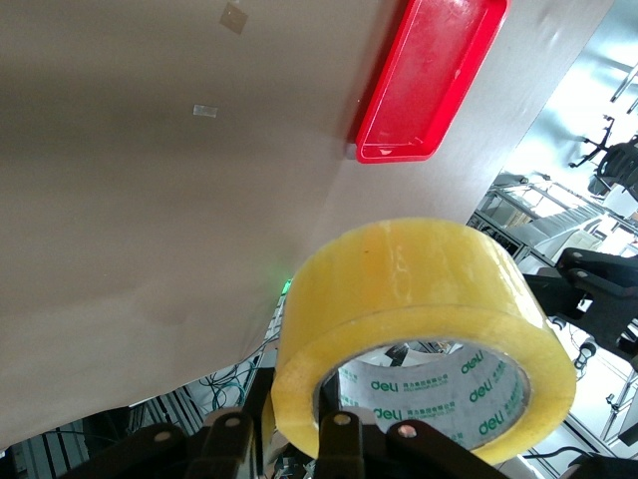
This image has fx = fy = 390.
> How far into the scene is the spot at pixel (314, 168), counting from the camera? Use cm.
About 70.3 cm from the camera.
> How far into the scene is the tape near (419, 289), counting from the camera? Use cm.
About 11.3 cm from the camera.
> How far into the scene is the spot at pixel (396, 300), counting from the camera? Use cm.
About 11.1 cm from the camera.
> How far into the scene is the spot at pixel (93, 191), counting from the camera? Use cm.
About 46.5 cm from the camera.
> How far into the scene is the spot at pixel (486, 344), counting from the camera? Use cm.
About 11.6 cm from the camera.
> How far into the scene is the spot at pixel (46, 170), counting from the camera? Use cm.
About 41.7 cm from the camera.
